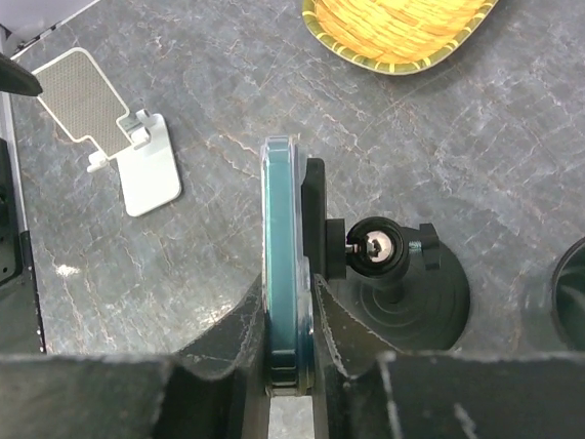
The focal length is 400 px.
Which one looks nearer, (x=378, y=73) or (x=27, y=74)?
(x=27, y=74)

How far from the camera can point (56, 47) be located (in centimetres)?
55.4

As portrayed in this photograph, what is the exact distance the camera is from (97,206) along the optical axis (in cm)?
44.7

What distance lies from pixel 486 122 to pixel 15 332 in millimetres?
516

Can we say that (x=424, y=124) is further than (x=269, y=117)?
No

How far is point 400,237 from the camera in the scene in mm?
204

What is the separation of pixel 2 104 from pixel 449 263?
60.3cm

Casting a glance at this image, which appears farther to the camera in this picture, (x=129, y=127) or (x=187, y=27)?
(x=187, y=27)

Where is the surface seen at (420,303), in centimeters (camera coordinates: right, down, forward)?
(9.8, 6.4, 30.2)

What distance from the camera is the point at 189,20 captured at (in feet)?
1.614

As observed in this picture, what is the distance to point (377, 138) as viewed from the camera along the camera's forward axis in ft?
1.218

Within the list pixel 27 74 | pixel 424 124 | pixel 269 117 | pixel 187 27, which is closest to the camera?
pixel 27 74

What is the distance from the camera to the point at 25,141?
1.694 ft

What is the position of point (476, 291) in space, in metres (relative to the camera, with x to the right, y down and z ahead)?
(0.144, 0.056, 0.308)

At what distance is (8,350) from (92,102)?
28.0 cm

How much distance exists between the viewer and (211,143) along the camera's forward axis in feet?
1.399

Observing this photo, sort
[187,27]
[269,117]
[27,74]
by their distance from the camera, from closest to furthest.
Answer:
[27,74], [269,117], [187,27]

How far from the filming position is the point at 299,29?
43.7 centimetres

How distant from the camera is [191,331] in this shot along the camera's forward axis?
37.0 centimetres

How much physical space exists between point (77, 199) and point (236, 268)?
0.730 feet

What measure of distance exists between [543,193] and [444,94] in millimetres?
122

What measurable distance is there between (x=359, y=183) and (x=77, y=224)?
316 mm

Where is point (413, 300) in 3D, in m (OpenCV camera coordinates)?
(0.092, 0.061, 0.304)
